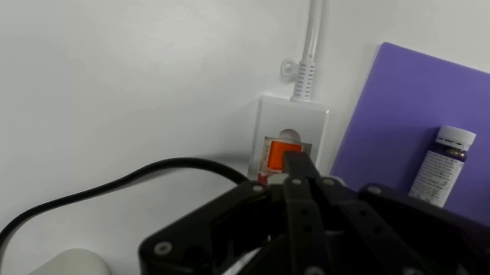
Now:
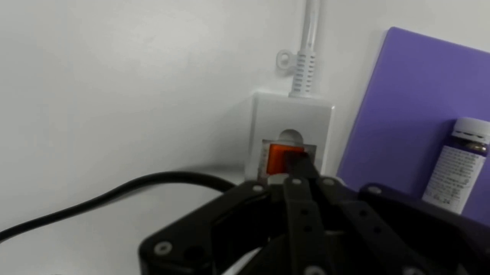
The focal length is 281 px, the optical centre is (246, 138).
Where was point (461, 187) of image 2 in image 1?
[440, 188]
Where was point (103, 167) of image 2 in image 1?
[123, 155]
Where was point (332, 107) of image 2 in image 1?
[327, 111]
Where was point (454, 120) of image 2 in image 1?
[438, 128]
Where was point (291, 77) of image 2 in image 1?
[293, 83]
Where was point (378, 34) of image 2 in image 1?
[372, 48]
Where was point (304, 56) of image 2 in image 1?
[304, 66]
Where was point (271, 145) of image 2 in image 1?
[273, 142]
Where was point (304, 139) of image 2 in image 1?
[301, 138]
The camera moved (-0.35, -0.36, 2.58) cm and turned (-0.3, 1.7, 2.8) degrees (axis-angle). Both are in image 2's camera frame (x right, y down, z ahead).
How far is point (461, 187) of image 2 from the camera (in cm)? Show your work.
Match in image 1: (440, 188)
Lens distortion: small
Corrected for the turn = (440, 188) rotated by (0.3, -1.7, -2.8) degrees = (430, 176)
Shift in x = 430 - 461 = -31 px
Pixels from centre = 430 - 246 = 184 px
Depth = (focal length * move right - pixels from centre * move ahead) / shift = (281 * (-0.35) - 184 * 2.58) / (-31) = (-98.35 - 474.72) / (-31) = -573.07 / (-31) = 18.5 cm
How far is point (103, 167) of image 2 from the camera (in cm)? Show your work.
Match in image 1: (123, 155)
Lens distortion: small
Corrected for the turn = (123, 155) rotated by (0.3, -1.7, -2.8) degrees = (114, 160)
Shift in x = 114 - 103 = 11 px
Pixels from centre = 114 - 246 = -132 px
Depth = (focal length * move right - pixels from centre * move ahead) / shift = (281 * (-0.35) - (-132) * 2.58) / 11 = (-98.35 - (-340.56)) / 11 = 242.21 / 11 = 22.0 cm
